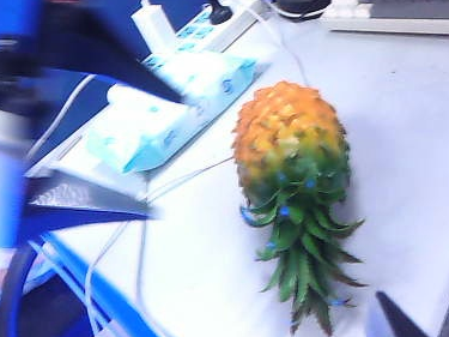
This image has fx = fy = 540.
Left or right: which way must the jaws travel to line up with the pineapple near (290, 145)? Reply in plain English. Right, no doubt.
After a 43 cm push forward along its pointing axis, is the end effector still shy of the pineapple? No
